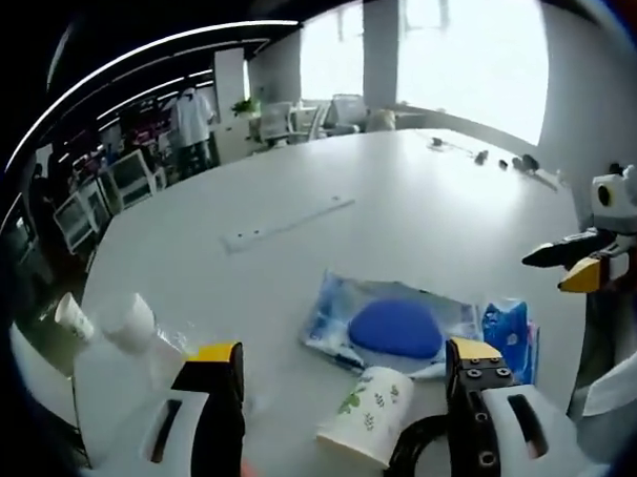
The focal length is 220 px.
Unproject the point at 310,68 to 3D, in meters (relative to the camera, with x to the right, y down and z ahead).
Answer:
(-0.223, -3.119, 3.222)

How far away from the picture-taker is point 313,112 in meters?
2.94

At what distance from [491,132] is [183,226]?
2387 mm

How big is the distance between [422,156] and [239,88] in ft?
17.26

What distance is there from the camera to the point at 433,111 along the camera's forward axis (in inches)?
74.43

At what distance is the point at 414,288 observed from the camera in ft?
0.96

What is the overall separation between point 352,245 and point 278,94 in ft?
17.06

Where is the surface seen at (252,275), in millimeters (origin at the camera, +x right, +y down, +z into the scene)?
(-104, 57, 337)

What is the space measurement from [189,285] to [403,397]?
0.35m

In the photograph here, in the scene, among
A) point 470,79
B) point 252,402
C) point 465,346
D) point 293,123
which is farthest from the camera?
point 293,123

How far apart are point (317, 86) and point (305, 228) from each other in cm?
392.2

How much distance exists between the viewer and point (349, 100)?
2.01 metres

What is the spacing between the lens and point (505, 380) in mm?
50

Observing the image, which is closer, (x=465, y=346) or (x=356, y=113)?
(x=465, y=346)

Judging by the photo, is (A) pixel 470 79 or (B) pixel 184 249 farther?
(A) pixel 470 79

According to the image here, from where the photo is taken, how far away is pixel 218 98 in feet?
13.33

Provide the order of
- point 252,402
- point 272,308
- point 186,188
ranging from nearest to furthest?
point 252,402 < point 272,308 < point 186,188

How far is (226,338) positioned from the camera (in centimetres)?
24.9

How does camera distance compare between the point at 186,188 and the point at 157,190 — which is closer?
the point at 186,188

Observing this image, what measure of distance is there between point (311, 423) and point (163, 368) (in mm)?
208

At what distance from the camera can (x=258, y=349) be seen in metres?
0.24

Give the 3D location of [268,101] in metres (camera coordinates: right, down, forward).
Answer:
(-1.306, -3.410, 4.700)

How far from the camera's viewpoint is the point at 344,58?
258.2cm
